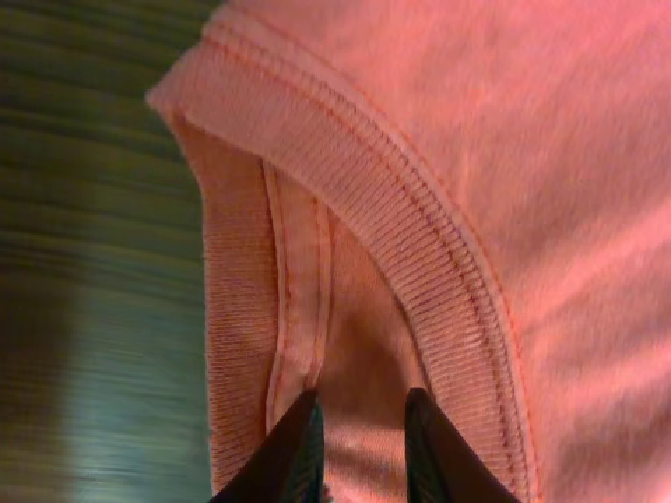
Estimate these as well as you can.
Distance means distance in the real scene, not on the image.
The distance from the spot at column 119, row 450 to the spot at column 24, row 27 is 9 cm.
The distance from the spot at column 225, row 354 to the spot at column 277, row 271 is 2 cm.
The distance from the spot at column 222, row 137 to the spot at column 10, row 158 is 4 cm.
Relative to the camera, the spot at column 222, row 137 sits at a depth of 9 cm.
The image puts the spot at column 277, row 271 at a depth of 10 cm.
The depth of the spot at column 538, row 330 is 10 cm.
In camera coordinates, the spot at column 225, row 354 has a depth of 10 cm.
